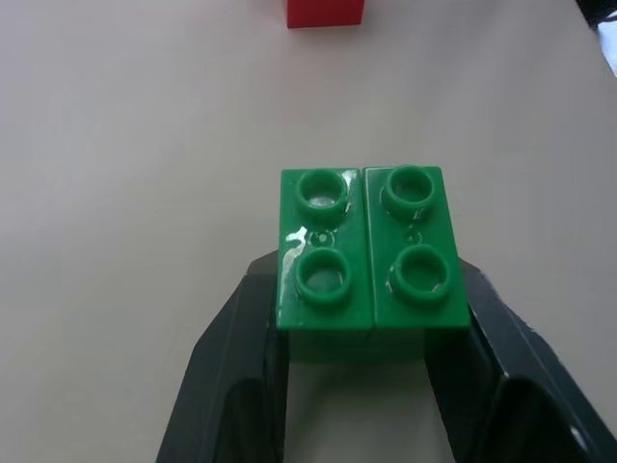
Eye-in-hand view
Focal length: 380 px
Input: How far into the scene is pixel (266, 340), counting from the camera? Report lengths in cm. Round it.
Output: 6
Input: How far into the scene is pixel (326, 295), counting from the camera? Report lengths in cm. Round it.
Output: 7
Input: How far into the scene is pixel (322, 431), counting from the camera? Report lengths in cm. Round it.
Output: 8
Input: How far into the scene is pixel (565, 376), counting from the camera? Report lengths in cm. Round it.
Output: 6
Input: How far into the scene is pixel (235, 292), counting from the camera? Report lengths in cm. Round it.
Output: 8
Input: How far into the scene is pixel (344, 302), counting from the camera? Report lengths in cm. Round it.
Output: 7
